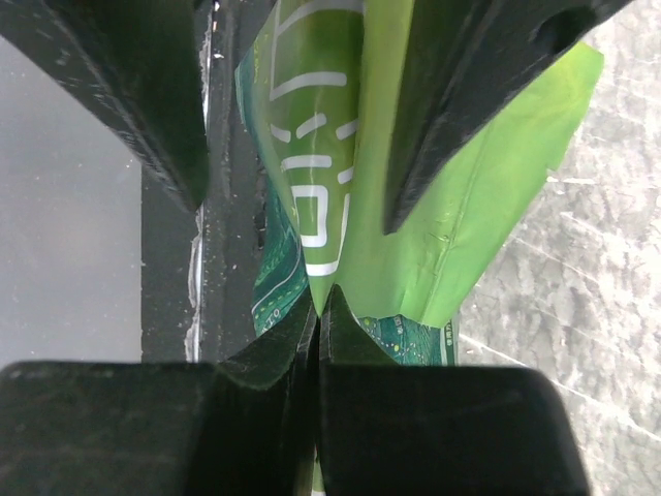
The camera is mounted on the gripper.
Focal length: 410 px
Of the spot at pixel (x=75, y=405) and the spot at pixel (x=118, y=242), which has the smaller depth? Answer: The spot at pixel (x=75, y=405), by the look of it.
Quick one: depth of the spot at pixel (x=26, y=29)? Answer: Approximately 64 millimetres.
Estimate the camera's range to the spot at pixel (x=402, y=344). Answer: Maybe 172 millimetres.
camera to the spot at pixel (x=514, y=59) distance pls Answer: That's 64 millimetres.
Depth reading at the spot at pixel (x=446, y=182)? Answer: It's about 153 millimetres away.
How distant is the spot at pixel (x=75, y=405) from the spot at pixel (x=446, y=182)? Answer: I'd say 140 millimetres.
Camera-to-spot at pixel (x=144, y=23) range? Answer: The camera is 79 millimetres from the spot at pixel (x=144, y=23).
